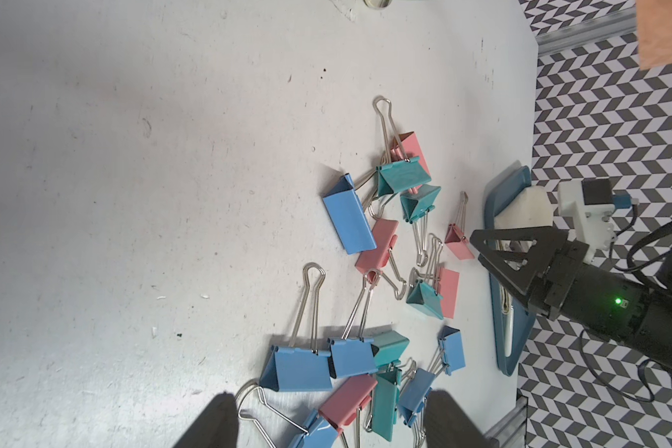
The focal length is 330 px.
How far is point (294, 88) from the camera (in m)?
0.23
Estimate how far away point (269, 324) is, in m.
0.22
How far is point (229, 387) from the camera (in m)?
0.20
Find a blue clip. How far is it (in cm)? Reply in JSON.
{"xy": [344, 209], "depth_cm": 24.9}
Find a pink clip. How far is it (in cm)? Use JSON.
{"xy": [351, 397], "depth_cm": 26.5}
